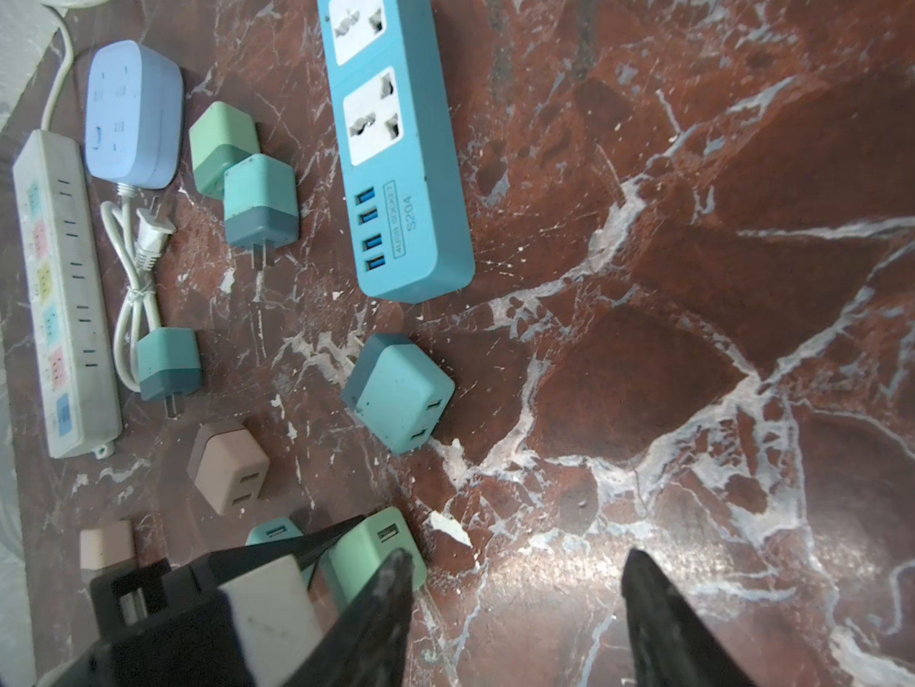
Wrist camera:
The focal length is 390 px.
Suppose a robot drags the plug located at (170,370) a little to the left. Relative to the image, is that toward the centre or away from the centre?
Away from the centre
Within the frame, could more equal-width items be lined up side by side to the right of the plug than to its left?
Yes
